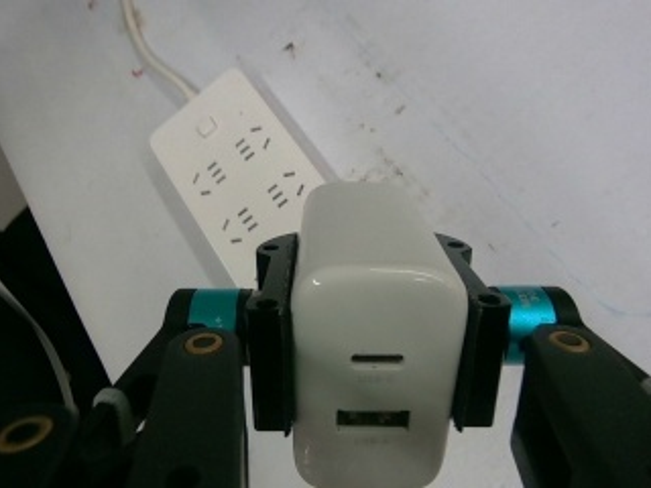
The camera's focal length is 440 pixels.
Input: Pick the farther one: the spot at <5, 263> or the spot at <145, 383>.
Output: the spot at <5, 263>
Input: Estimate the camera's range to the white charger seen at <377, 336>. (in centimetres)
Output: 7.6 cm
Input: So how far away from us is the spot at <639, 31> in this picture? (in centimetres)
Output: 27.8 cm
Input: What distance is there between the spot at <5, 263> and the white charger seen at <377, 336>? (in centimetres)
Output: 53.1 cm
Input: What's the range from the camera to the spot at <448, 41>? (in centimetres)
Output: 30.7 cm
